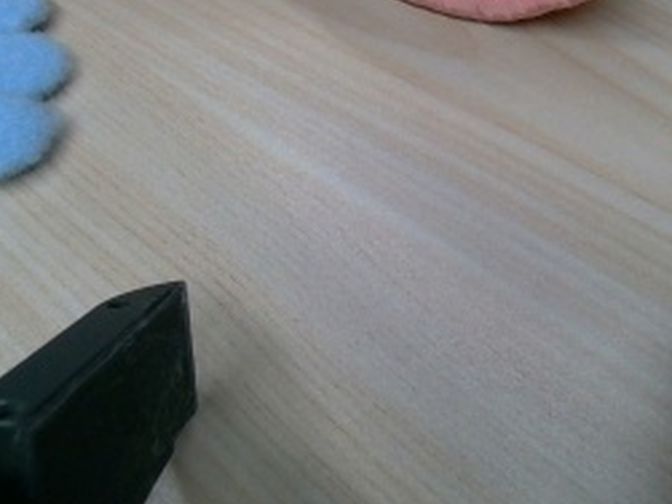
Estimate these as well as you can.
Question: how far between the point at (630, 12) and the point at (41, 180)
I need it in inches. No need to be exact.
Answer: 6 in.

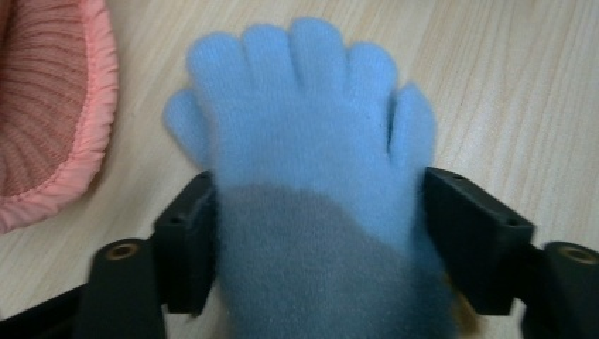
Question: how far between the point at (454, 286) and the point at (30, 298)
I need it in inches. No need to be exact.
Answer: 5 in.

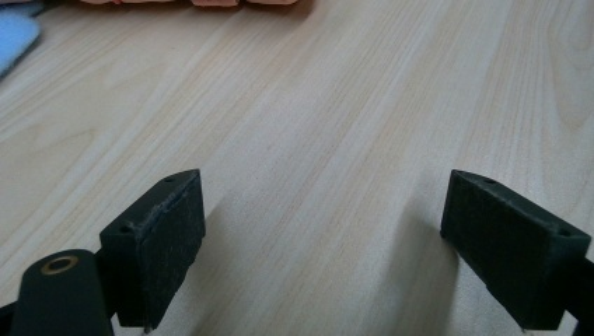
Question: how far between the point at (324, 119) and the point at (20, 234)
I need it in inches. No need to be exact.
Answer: 5 in.

